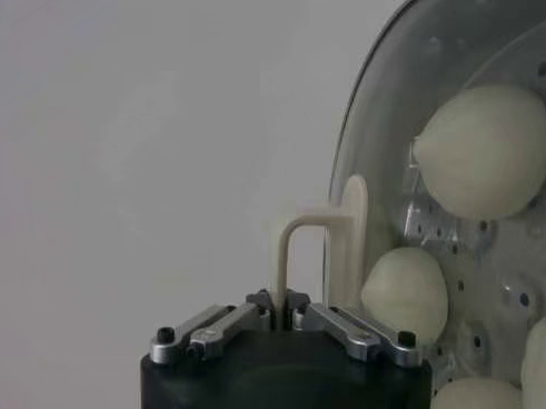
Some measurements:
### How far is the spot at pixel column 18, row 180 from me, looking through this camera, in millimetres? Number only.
427

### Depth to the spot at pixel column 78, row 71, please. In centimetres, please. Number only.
41.9

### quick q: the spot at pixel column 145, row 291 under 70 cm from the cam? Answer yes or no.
Yes

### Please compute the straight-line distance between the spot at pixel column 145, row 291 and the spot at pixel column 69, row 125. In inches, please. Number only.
8.7

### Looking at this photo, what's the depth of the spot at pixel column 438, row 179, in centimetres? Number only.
20.8

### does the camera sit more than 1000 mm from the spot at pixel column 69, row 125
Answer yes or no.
No

